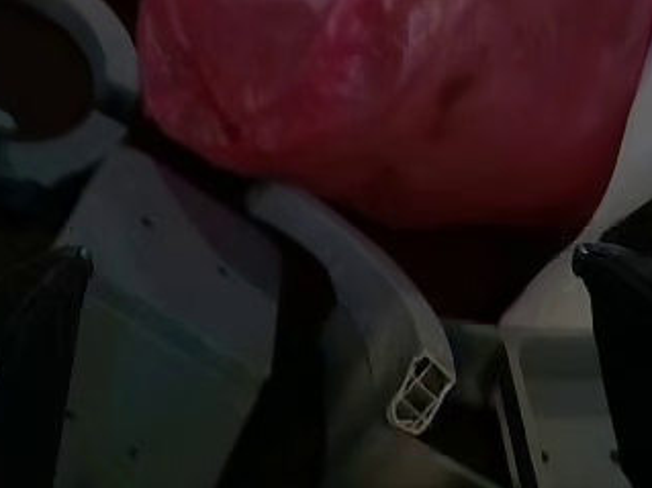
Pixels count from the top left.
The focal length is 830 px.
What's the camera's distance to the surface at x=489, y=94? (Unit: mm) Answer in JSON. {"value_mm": 167}
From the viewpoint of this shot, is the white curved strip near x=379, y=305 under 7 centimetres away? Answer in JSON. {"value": false}
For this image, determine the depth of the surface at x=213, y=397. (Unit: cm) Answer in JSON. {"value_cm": 15.0}
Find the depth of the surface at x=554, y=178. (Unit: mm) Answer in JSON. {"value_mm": 183}
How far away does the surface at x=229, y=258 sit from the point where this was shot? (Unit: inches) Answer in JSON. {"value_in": 6.8}
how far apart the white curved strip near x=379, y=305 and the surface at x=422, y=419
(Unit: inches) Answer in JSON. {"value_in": 1.0}
